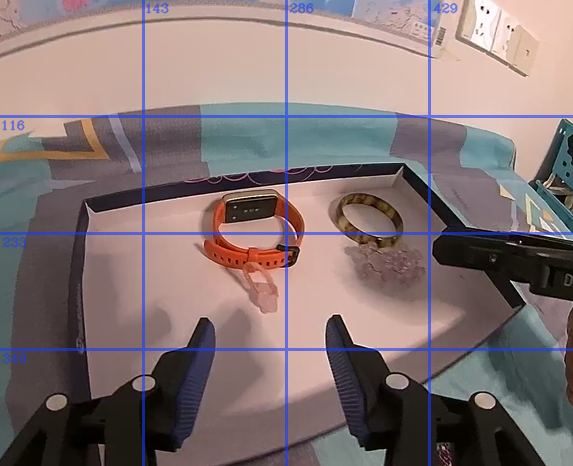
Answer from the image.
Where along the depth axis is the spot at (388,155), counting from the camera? about 40.2cm
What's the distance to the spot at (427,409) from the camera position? about 6.3cm
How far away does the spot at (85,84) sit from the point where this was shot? about 22.7cm
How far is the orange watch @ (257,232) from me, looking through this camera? about 23.2cm
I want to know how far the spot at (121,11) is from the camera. about 19.4cm
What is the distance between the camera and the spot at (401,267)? about 22.5cm
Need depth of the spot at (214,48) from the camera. about 25.8cm
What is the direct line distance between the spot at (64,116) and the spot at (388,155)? about 40.3cm
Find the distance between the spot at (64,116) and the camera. about 23.6cm
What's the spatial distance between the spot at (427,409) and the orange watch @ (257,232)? about 18.5cm
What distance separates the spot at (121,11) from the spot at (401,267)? about 33.1cm
